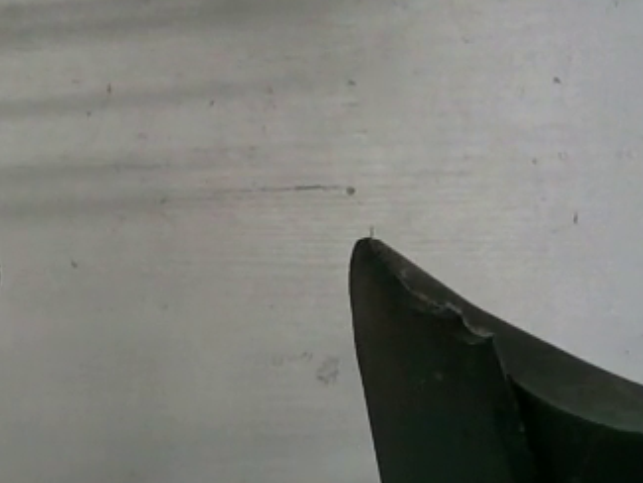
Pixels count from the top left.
Find the depth of the spot at pixel (123, 373). Round it. -> Seen from the camera, the spot at pixel (123, 373) lies at a depth of 24 centimeters.
Find the depth of the spot at pixel (380, 297). Round it. -> Seen from the camera, the spot at pixel (380, 297) lies at a depth of 13 centimeters.
Find the depth of the spot at pixel (602, 117). Round it. -> Seen from the camera, the spot at pixel (602, 117) lies at a depth of 25 centimeters.
Find the depth of the spot at pixel (184, 327). Round it. -> Seen from the camera, the spot at pixel (184, 327) lies at a depth of 24 centimeters.
